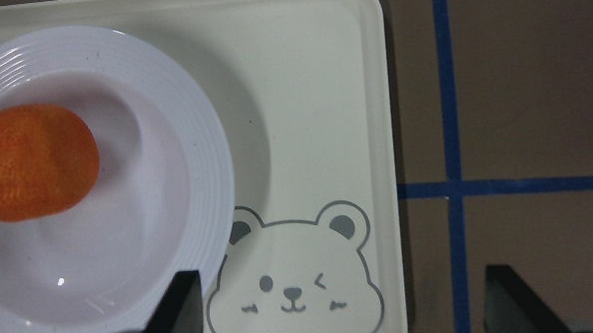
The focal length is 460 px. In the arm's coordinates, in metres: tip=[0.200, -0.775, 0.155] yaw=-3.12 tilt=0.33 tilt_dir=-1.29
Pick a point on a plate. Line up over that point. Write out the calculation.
Plate: pixel (78, 276)
Spot straight below the gripper: (345, 243)
Offset right in the image ≈ -0.181 m
Offset up in the image ≈ -0.019 m
Image right, in the arm's axes = (cos(yaw), sin(yaw)) = (cos(-3.12), sin(-3.12)) = (-1.000, -0.022)
Image up, in the arm's axes = (-sin(yaw), cos(yaw)) = (0.022, -1.000)
Move = offset right × image right + offset up × image up = -0.181 × (-1.000, -0.022) + (-0.019) × (0.022, -1.000) = (0.181, 0.023) m
Goal = tip + move = (0.200, -0.775) + (0.181, 0.023) = (0.381, -0.752) m
Distance to move = √(0.181² + 0.023²) = 0.182 m
Already lined up (within 0.02 m)? 0.182 ≥ 0.02, so no
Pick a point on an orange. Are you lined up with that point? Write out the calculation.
Orange: pixel (40, 149)
Spot straight below the gripper: (345, 243)
Offset right in the image ≈ -0.165 m
Offset up in the image ≈ 0.059 m
Image right, in the arm's axes = (cos(yaw), sin(yaw)) = (cos(-3.12), sin(-3.12)) = (-1.000, -0.022)
Image up, in the arm's axes = (-sin(yaw), cos(yaw)) = (0.022, -1.000)
Move = offset right × image right + offset up × image up = -0.165 × (-1.000, -0.022) + 0.059 × (0.022, -1.000) = (0.166, -0.055) m
Goal = tip + move = (0.200, -0.775) + (0.166, -0.055) = (0.366, -0.830) m
Distance to move = √(0.166² + (-0.055)²) = 0.175 m
Lined up (within 0.02 m)? 0.175 ≥ 0.02, so no
